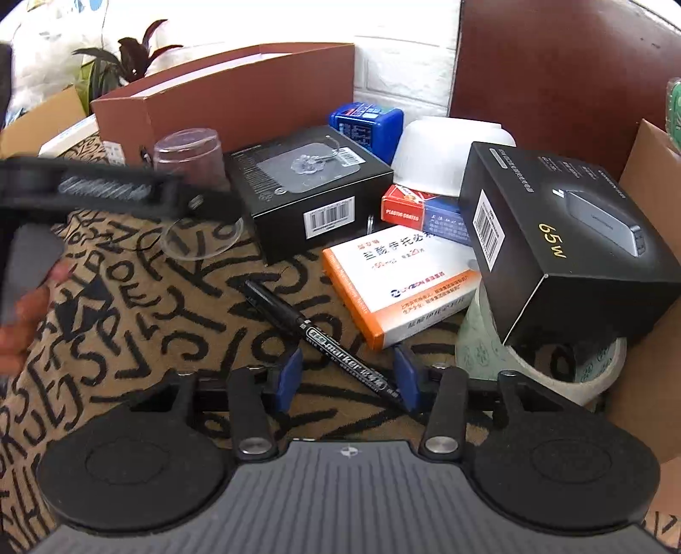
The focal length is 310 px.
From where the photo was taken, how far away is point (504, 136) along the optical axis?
0.188 meters

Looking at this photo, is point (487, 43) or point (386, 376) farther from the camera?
point (487, 43)

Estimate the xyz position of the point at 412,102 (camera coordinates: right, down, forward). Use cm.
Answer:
(8.0, -22.2, 35.8)

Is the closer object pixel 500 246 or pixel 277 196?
pixel 500 246

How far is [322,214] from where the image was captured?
20.1 cm

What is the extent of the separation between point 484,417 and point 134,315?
0.218 meters

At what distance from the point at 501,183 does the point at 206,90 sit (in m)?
0.230

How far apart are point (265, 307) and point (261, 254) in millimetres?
48

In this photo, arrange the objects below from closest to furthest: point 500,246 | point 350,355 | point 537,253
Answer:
1. point 537,253
2. point 500,246
3. point 350,355

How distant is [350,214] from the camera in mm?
213

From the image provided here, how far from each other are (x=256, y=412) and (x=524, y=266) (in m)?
0.097

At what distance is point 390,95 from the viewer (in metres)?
0.366

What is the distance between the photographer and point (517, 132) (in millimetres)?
294

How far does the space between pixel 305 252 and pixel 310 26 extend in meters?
0.359

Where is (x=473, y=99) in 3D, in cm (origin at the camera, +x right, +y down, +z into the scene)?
(13.9, -19.9, 29.9)

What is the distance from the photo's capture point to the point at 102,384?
143mm

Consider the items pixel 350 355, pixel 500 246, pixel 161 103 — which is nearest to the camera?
pixel 500 246

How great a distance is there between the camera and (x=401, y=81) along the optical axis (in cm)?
34.5

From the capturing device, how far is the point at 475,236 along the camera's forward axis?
0.504 feet

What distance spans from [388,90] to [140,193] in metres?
0.362

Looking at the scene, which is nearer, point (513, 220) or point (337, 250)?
point (513, 220)

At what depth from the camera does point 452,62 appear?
0.965 ft

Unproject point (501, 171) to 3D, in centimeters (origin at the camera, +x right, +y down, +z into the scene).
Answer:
(7.1, -4.9, 13.2)
